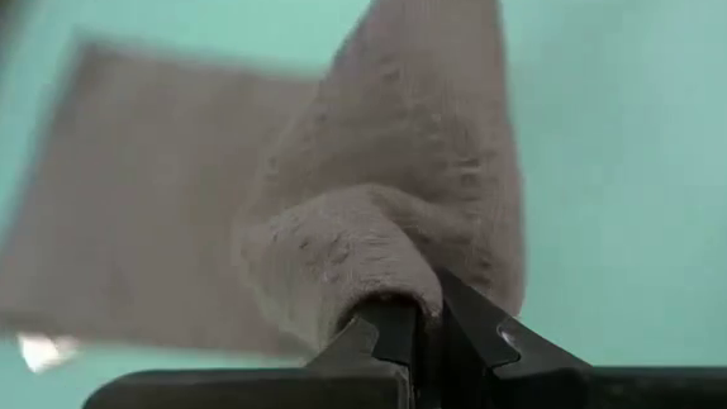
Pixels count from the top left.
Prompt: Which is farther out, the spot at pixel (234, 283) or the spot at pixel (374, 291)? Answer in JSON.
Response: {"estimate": "spot at pixel (234, 283)"}

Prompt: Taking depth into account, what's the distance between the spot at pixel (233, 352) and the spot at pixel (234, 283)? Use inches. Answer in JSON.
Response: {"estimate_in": 1.8}

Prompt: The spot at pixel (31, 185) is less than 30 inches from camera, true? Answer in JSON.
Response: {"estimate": true}

